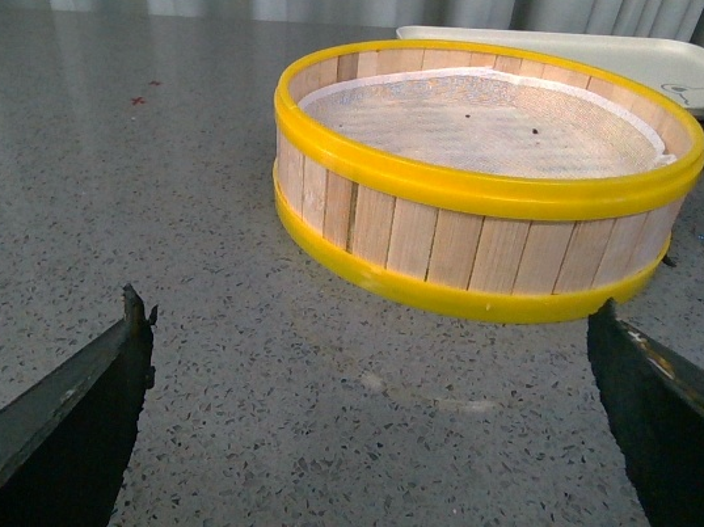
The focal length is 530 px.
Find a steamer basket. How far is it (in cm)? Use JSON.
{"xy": [437, 237], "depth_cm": 20.6}
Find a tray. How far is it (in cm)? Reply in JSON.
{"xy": [692, 75], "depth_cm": 58.7}
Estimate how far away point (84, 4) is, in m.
0.72
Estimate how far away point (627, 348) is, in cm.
8.8
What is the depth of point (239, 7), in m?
0.74
